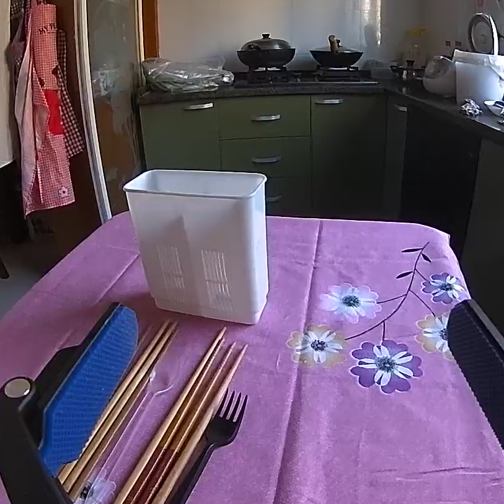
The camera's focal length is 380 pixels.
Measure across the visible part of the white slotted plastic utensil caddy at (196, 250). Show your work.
Actual size ≈ 16.3 cm
Edges: (196, 170), (196, 314)
Apparent size = 314 - 170 = 144 px
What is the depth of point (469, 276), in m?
1.194
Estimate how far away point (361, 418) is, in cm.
28.9
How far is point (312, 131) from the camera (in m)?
1.937
